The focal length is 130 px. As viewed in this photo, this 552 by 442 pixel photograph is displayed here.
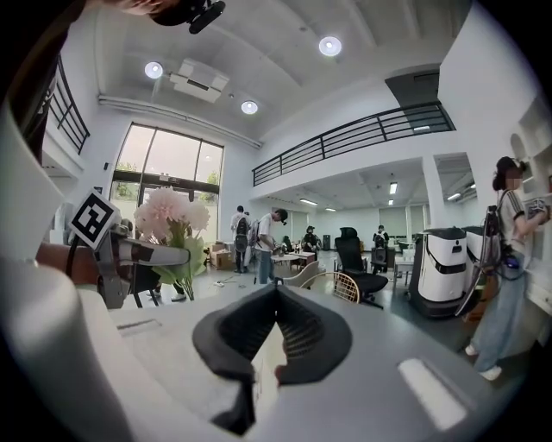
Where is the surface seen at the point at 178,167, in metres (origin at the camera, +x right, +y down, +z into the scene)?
(-3.403, -1.833, 3.649)

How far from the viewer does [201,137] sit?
162.76 inches

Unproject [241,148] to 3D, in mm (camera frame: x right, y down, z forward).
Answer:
(-1587, -3124, 5162)

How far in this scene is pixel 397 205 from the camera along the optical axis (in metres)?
5.161

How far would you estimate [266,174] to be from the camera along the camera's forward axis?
193.87 inches

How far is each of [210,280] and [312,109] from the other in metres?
5.793

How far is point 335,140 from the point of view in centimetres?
296.3

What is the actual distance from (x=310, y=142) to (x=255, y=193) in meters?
2.767

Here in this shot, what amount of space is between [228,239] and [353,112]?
5666 mm

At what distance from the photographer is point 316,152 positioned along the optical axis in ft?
11.010

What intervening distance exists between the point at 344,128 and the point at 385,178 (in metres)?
1.849

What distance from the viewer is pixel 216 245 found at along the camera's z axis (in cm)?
402.0

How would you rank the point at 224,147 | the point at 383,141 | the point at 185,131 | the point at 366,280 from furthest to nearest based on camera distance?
1. the point at 224,147
2. the point at 185,131
3. the point at 383,141
4. the point at 366,280

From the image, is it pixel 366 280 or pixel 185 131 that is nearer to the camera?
pixel 366 280

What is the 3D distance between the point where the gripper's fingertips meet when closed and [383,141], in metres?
3.511

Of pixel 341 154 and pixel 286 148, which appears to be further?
pixel 286 148

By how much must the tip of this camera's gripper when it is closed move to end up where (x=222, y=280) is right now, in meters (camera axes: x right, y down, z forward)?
(-1.282, 1.357, 2.691)

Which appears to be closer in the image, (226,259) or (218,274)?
(218,274)

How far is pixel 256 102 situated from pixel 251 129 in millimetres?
1358

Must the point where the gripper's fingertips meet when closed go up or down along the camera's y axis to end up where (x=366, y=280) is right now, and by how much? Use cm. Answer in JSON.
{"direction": "down", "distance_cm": 73.5}

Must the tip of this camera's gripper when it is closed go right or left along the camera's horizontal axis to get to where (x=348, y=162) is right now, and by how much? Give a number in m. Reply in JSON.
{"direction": "right", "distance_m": 1.604}

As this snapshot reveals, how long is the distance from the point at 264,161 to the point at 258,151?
35.36 inches

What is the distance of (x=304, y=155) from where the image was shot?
3.651 m

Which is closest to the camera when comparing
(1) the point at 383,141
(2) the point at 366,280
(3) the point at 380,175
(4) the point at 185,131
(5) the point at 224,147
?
(2) the point at 366,280

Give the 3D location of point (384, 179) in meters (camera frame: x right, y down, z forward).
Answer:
(3.115, -1.209, 3.088)

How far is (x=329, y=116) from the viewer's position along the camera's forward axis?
305.6 cm

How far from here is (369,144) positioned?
7.596 ft
